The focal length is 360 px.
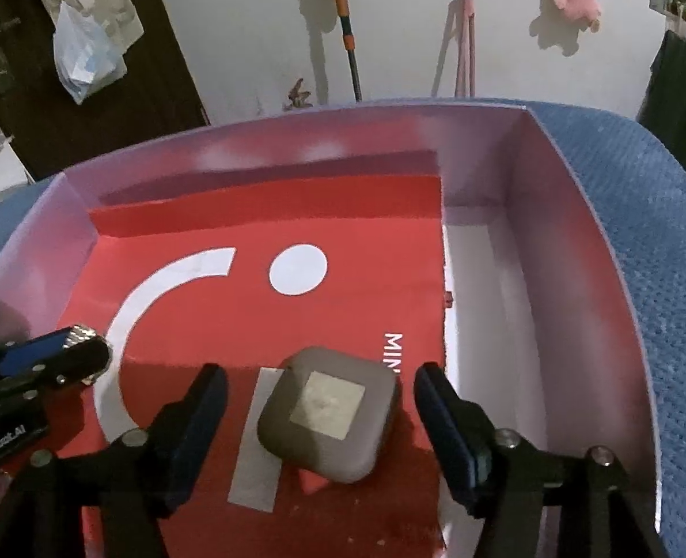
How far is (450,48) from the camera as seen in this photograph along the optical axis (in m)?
0.967

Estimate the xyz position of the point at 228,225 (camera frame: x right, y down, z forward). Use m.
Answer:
(-0.073, -0.034, 0.217)

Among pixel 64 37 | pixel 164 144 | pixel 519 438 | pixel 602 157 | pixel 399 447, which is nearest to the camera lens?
pixel 519 438

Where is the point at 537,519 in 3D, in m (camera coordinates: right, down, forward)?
(0.039, 0.047, 0.050)

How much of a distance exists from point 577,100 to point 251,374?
1408mm

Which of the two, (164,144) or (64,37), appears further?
(64,37)

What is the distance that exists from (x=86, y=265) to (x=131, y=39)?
1.093 m

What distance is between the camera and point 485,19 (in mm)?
846

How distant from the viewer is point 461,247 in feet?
0.610

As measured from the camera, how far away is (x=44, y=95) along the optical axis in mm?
571

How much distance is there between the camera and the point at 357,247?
0.624 ft

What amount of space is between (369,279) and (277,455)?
9.5cm

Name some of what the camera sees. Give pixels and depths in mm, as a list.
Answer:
- mop (345, 17): 829 mm
- plastic bag (83, 52): 583 mm

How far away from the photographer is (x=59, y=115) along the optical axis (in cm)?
63.8

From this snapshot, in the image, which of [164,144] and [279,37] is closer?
[164,144]

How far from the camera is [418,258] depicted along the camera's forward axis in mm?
178

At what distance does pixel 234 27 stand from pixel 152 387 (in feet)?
4.374

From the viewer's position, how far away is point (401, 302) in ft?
0.547
